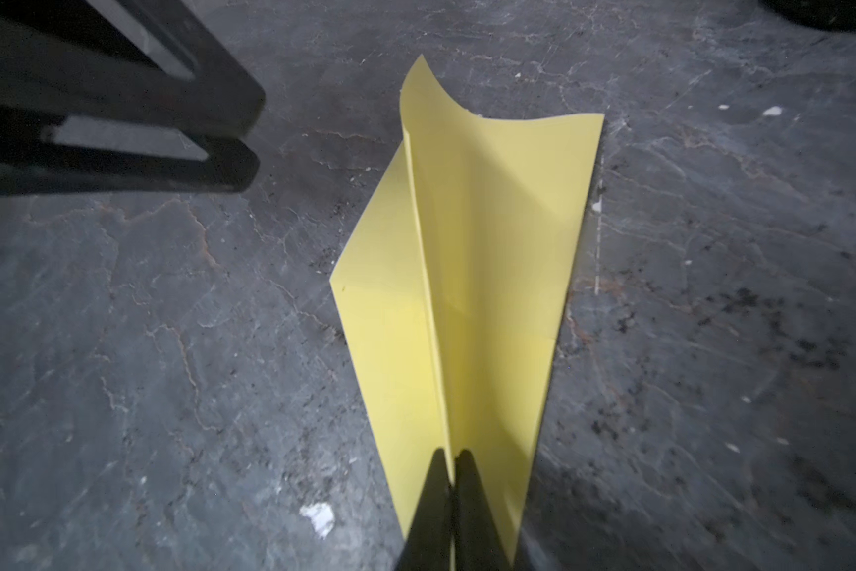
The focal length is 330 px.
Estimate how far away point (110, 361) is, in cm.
16.0
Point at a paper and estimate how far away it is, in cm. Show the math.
Pixel: (510, 225)
Endpoints: (400, 525), (483, 118)
Apparent size = sqrt((483 - 400)^2 + (525 - 118)^2) = 415 px
True size ≈ 15.9 cm
Depth = focal length * true size / apparent size = 330 * 15.9 / 415 = 12.6 cm
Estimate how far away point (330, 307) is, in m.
0.14
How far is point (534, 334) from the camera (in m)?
0.11
